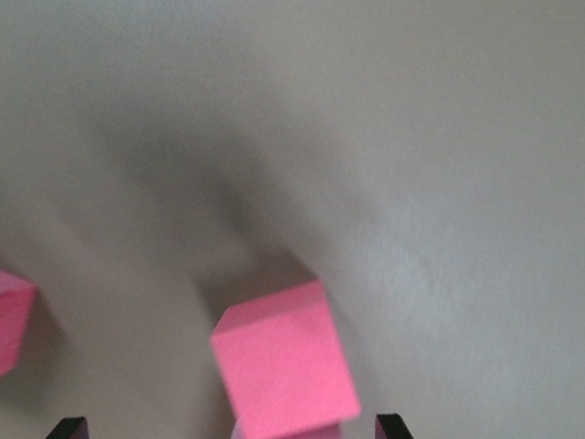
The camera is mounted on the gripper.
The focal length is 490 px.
How far would I have to move to get from point (432,130) to point (405,357) in a straight line?
Options: 7.3 cm | 13.5 cm
=> 13.5 cm
dist point (570,196) to point (497,360)?
Options: 10.3 cm | 17.3 cm | 28.9 cm
=> 10.3 cm
Give me the range from the camera to point (142,28).
Options: 19.0 cm | 28.7 cm
=> 28.7 cm
the depth at point (497,360)?
Options: 17.1 cm | 29.2 cm
=> 29.2 cm
From the camera, how far is point (570,102)?
Options: 48.5 cm | 28.3 cm
=> 28.3 cm
Give me the depth of point (570,196).
Options: 28.6 cm | 16.8 cm | 9.9 cm | 48.6 cm
=> 28.6 cm
